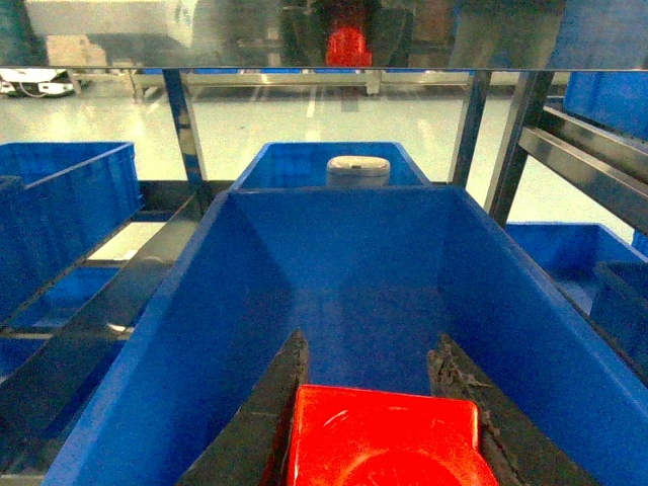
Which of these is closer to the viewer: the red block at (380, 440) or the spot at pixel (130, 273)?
red block at (380, 440)
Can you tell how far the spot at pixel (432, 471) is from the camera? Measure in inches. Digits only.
2.4
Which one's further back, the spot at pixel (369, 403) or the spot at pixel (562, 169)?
spot at pixel (562, 169)
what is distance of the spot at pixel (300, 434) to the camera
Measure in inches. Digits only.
3.0
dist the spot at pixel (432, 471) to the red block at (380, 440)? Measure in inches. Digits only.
0.3
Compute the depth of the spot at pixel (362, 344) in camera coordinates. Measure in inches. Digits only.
21.6
